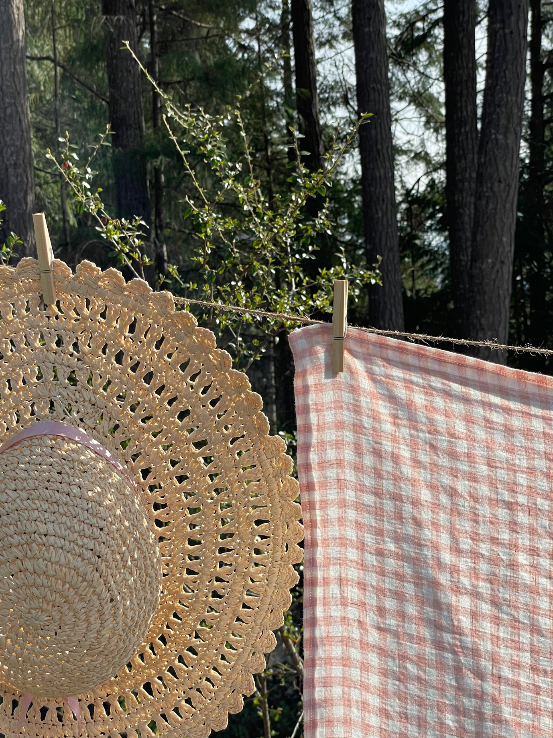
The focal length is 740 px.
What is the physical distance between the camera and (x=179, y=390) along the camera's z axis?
1.09 m

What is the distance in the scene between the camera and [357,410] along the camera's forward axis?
106cm

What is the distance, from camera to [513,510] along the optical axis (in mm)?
1019

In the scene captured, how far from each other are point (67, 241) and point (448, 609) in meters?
3.34

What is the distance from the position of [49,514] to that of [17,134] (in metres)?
2.00

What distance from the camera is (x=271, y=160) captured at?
4539mm

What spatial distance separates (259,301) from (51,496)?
3.90 ft

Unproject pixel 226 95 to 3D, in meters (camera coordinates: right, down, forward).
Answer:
(-0.27, -1.50, 4.09)

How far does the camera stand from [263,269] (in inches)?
88.4

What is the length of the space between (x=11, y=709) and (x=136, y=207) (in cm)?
301

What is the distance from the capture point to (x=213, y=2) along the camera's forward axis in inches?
175

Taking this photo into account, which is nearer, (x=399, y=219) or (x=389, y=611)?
(x=389, y=611)

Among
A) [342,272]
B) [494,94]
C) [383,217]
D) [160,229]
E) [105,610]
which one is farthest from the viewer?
[160,229]

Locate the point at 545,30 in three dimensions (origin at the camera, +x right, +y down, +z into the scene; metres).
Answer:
(1.77, -2.24, 4.93)

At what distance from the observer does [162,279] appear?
1.82 meters

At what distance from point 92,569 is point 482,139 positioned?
2.59 metres

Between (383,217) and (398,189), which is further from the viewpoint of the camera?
(398,189)

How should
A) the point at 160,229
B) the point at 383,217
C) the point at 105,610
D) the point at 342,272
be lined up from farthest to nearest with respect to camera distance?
the point at 160,229, the point at 383,217, the point at 342,272, the point at 105,610

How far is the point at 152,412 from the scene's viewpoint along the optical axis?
1.10m

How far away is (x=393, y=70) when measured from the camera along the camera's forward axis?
16.1 ft

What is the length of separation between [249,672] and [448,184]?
3204 mm

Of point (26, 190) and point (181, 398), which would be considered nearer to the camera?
point (181, 398)

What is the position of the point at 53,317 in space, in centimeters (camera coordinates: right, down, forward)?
(-33, -8, 109)
